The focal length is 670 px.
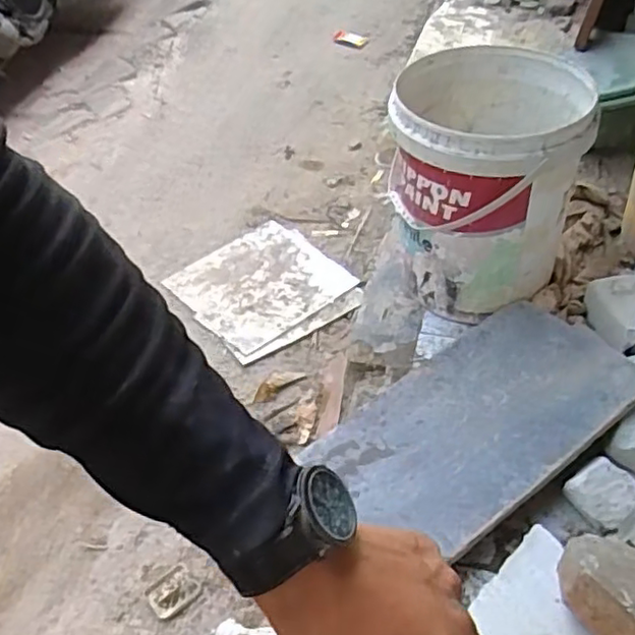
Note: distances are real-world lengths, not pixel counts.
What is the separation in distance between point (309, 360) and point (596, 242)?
0.623 metres

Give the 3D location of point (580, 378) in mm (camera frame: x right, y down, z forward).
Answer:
(397, 91, 976)

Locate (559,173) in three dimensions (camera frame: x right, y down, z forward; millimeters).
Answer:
(360, -215, 972)

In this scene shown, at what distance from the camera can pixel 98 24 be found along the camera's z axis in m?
2.590

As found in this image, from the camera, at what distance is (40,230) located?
0.271 metres

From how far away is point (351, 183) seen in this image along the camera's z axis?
172.4 centimetres

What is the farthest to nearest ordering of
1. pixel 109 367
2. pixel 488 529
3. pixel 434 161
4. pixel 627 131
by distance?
pixel 627 131, pixel 434 161, pixel 488 529, pixel 109 367

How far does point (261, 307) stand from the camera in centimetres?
139.6

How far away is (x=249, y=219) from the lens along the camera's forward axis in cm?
162.5

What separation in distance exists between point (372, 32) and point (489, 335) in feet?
5.737

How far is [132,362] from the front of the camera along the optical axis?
0.923 feet

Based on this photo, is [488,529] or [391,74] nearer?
[488,529]

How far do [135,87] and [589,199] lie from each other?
1442mm

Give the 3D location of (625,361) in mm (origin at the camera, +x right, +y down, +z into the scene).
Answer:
(466, 67, 973)

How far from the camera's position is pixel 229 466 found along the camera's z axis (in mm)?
286

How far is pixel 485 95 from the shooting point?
1.184m

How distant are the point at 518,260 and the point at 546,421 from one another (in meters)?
0.277

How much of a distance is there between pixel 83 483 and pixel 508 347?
2.424 feet

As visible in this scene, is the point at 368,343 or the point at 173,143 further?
the point at 173,143

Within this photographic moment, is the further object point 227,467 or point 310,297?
point 310,297

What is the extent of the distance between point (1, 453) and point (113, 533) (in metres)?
0.283

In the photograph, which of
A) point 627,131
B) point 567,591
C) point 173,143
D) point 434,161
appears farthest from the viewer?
point 173,143

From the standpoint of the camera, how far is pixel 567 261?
4.061ft
